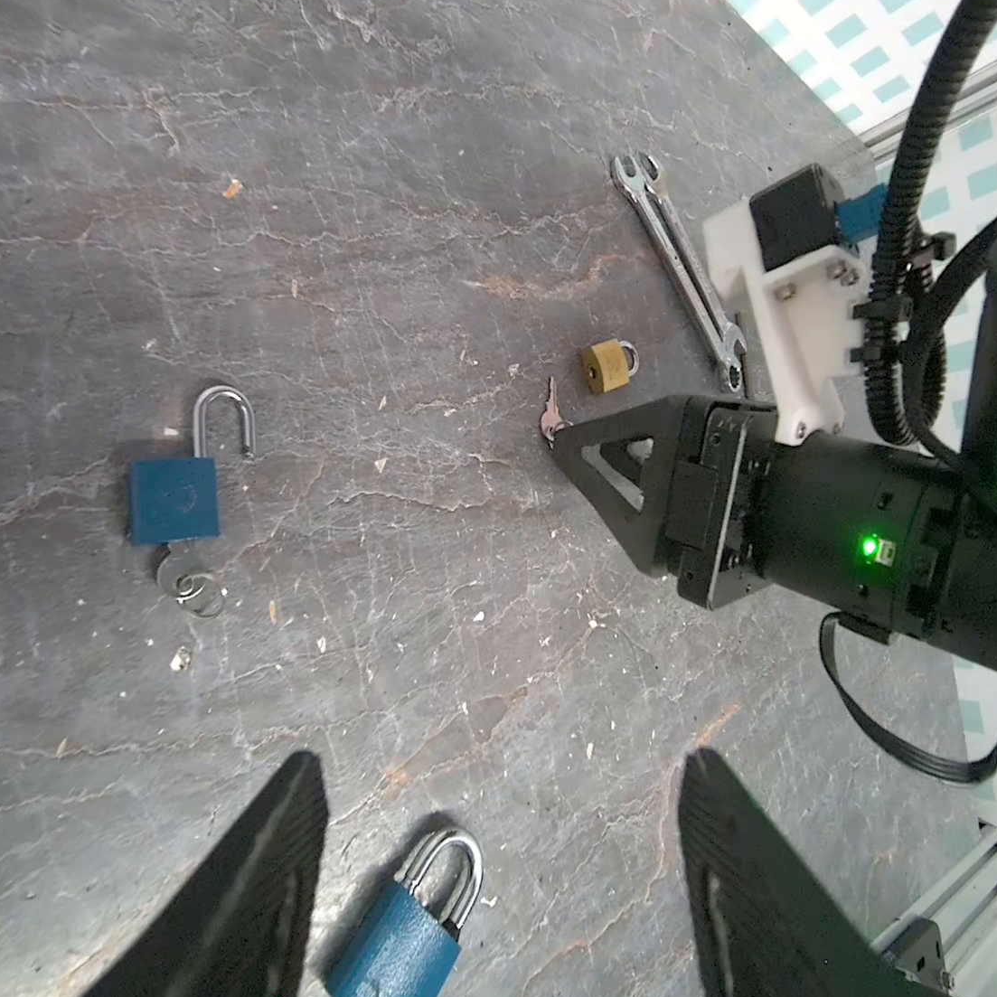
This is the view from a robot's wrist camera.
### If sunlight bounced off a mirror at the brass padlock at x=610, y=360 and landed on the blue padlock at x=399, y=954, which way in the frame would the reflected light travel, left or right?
left

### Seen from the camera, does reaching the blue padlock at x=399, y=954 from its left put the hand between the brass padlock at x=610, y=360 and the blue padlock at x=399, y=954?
no

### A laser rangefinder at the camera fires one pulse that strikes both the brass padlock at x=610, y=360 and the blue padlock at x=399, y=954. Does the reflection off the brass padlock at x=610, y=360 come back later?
yes

